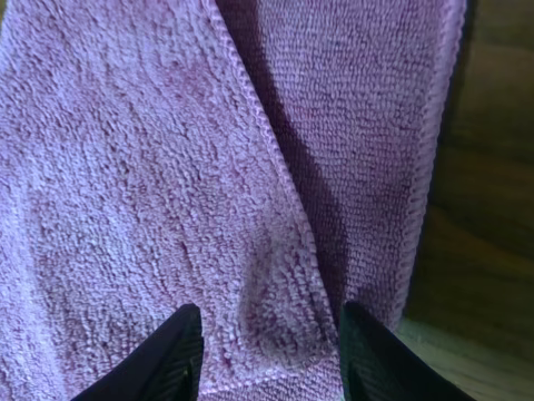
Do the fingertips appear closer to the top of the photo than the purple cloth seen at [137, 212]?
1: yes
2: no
2: no
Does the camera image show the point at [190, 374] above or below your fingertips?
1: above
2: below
2: below
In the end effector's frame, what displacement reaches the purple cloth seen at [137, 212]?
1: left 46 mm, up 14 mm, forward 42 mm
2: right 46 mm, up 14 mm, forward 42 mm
1: left 46 mm, up 14 mm, forward 42 mm
